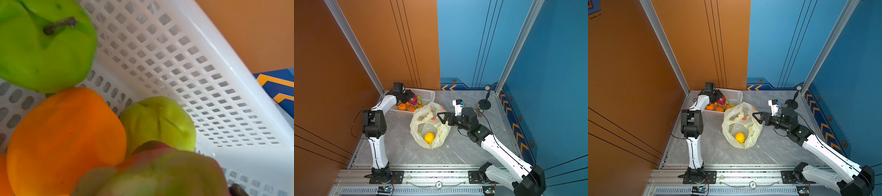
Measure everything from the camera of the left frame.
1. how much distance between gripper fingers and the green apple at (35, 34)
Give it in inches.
approximately 4 in
